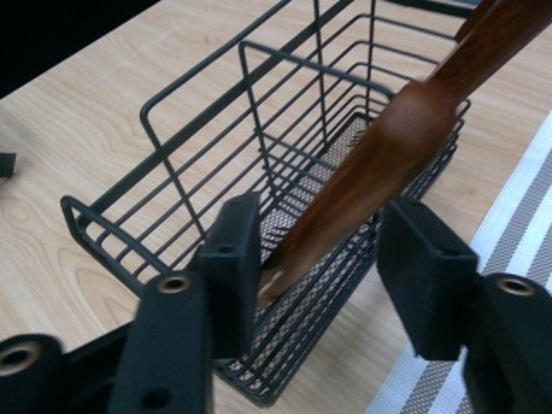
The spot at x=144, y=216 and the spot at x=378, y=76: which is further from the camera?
spot at x=378, y=76
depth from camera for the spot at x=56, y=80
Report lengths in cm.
44.7
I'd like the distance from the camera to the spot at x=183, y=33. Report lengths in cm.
47.2
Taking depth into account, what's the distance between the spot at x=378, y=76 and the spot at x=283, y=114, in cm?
10.4
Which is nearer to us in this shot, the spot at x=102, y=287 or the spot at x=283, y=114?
spot at x=102, y=287
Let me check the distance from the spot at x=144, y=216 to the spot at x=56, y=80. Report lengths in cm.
26.2
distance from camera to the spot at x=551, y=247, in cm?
24.1
